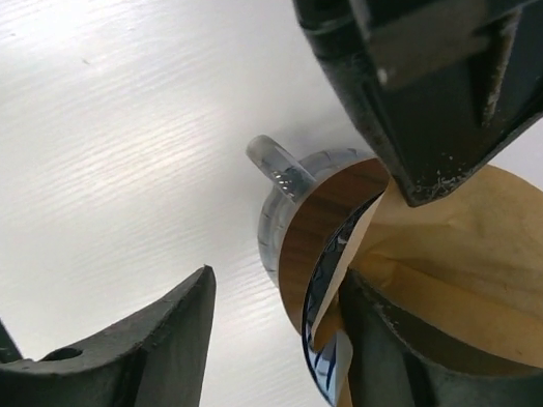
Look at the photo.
Operator: How far off is point (250, 384) from whoever took this picture?
[A] 456 millimetres [B] 296 millimetres [C] 192 millimetres
Robot: B
Operator: Tell me the distance from the viewpoint to point (218, 209).
[A] 274 millimetres [B] 497 millimetres
Robot: A
Operator: distance camera point (285, 46)
[A] 183 millimetres [B] 374 millimetres [C] 261 millimetres
Robot: C
Operator: Find the real distance, not the image one, between point (323, 100) and point (511, 138).
[A] 182 millimetres [B] 797 millimetres [C] 1668 millimetres [D] 381 millimetres
Robot: A
Operator: What's the distance to point (511, 138) from the camera position?
[A] 95 millimetres [B] 158 millimetres [C] 35 millimetres [D] 57 millimetres
Robot: A
